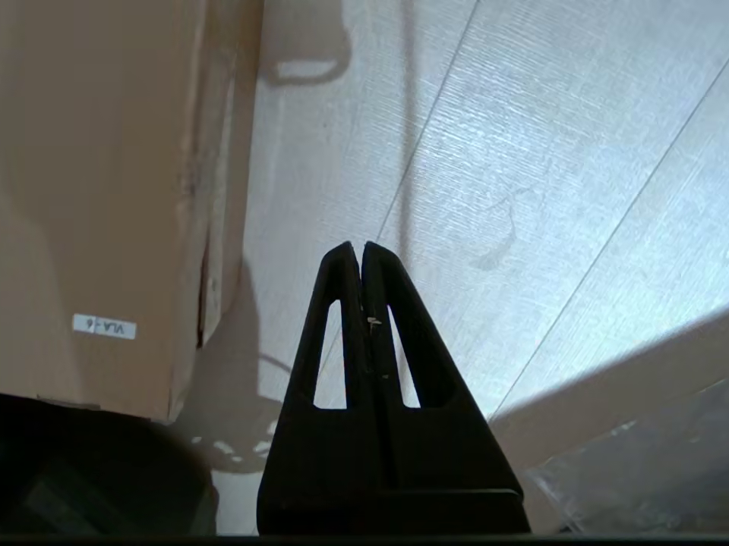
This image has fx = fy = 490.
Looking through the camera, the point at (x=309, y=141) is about 43 cm away.
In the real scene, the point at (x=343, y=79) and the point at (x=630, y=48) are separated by 22 cm, point to point.
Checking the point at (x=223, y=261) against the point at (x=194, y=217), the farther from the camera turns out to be the point at (x=223, y=261).
